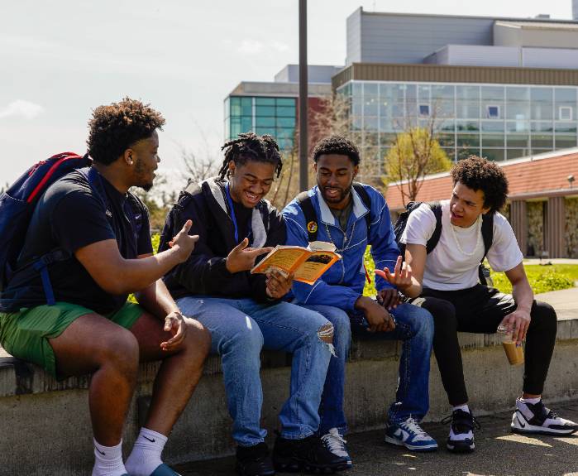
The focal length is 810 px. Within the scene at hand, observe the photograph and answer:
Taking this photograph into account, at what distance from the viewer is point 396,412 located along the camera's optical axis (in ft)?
15.2

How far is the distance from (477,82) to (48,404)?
60.9 metres

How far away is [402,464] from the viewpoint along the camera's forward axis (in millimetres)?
4246

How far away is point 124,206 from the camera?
12.6ft

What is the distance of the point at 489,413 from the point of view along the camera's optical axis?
5441 millimetres

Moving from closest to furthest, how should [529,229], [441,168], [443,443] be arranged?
1. [443,443]
2. [529,229]
3. [441,168]

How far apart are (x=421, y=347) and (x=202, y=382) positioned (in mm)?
1262

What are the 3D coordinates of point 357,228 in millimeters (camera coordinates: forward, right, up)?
(4938, 418, 60)

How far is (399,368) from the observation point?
15.4 ft

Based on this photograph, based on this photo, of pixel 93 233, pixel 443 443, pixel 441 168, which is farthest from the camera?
pixel 441 168

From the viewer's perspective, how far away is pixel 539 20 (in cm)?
7431

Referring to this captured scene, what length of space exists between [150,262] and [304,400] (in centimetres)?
109

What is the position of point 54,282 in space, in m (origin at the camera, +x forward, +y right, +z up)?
(3.53, -1.02, -0.19)

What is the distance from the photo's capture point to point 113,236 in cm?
346

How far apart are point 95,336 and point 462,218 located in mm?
2577

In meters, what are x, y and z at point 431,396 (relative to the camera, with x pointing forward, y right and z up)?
(5.24, 0.92, -1.03)

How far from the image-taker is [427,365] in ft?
15.2

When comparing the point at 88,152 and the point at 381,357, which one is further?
the point at 381,357

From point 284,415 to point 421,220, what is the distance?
1617mm

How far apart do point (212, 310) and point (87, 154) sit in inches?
37.9

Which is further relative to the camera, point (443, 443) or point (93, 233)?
point (443, 443)

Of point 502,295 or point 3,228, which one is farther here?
point 502,295

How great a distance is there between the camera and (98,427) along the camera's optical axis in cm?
335
